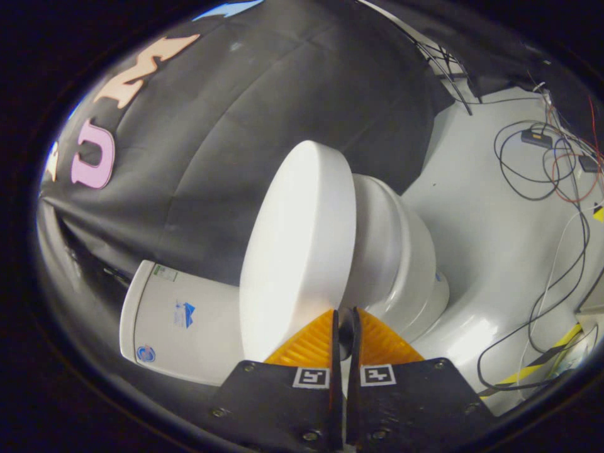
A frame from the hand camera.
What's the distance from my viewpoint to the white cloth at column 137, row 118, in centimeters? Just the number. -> White cloth not found.
Give the pixel coordinates of the tank. -> column 178, row 321
Let me know the depth of the white floor at column 490, row 251. Give it in centimeters. Just the number. -> 33.7
nearer the camera? the surface at column 423, row 144 or the surface at column 443, row 190 -> surface at column 443, row 190
